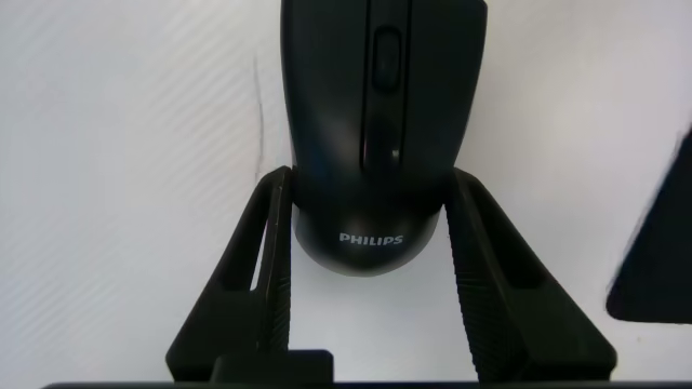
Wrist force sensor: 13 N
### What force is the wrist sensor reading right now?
The wrist force sensor reads 13 N.

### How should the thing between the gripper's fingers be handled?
Hold it gently by its sides, without squeezing hard or pressing its buttons.

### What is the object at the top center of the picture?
A black computer mouse

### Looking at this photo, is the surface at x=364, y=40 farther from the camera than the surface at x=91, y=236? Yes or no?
no

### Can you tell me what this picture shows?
A black Philips computer mouse sits between two black gripper fingers over a white surface, with part of a dark flat object at the right edge.

